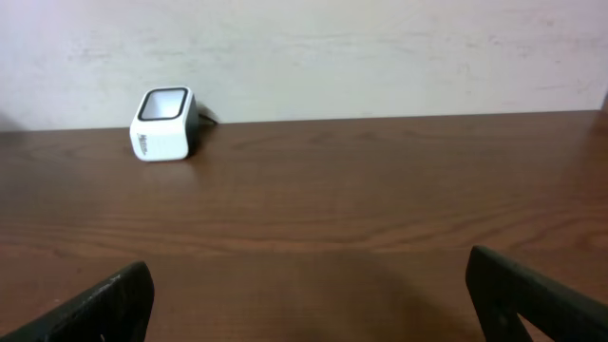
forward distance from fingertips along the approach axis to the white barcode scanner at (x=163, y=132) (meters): 0.38
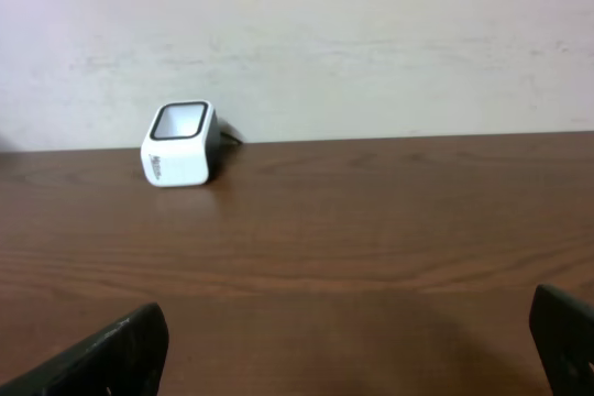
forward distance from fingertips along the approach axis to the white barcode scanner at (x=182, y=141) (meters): 0.39
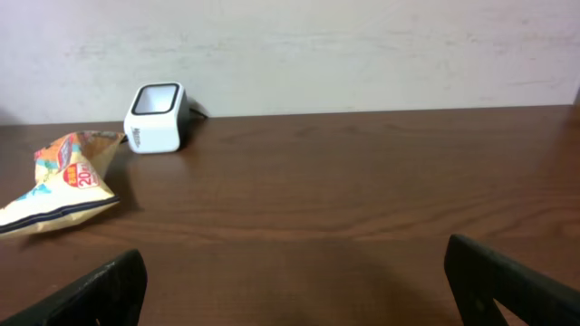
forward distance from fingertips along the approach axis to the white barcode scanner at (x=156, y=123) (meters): 0.38
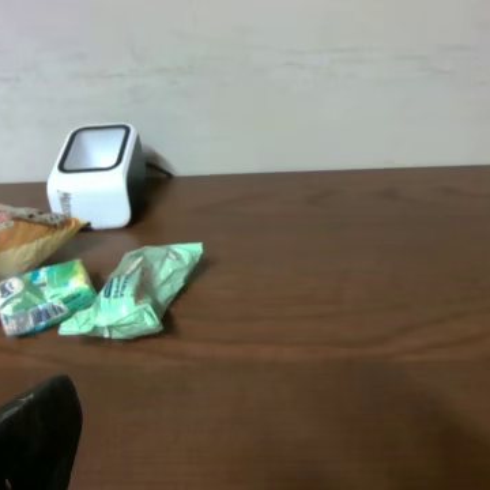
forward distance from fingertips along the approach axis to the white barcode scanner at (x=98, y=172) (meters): 0.39
